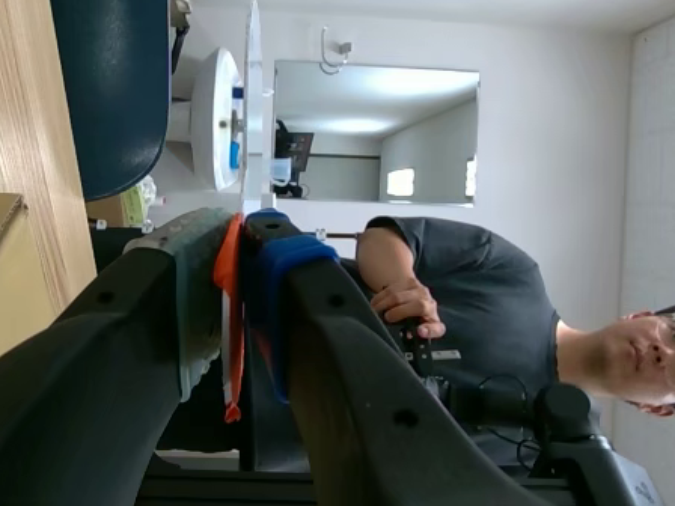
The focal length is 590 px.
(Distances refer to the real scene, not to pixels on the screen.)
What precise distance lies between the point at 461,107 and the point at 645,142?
798 mm

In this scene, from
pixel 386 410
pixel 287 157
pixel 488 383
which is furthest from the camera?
pixel 287 157

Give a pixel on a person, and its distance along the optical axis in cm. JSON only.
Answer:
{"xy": [482, 312], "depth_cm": 111.9}

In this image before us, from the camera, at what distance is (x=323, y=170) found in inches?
120.97

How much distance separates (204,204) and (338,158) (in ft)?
3.011

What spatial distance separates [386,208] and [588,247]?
36.61 inches

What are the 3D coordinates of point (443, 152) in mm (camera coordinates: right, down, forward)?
(518, -495, 2916)

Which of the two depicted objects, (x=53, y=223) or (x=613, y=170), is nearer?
(x=53, y=223)

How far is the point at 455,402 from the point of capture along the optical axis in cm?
107.9

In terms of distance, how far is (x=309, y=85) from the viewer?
269.9 cm

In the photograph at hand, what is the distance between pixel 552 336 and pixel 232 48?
1942mm

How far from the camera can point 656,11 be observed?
7.944ft

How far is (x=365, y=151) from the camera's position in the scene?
3.082 metres

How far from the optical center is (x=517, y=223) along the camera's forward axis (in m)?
2.722

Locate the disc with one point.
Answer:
(252,85)

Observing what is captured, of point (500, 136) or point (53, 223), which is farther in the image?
point (500, 136)

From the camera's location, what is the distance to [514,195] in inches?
106.69

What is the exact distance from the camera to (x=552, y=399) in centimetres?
101.1

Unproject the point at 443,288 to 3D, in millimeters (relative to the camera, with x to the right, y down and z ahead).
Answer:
(198, 65, 1132)
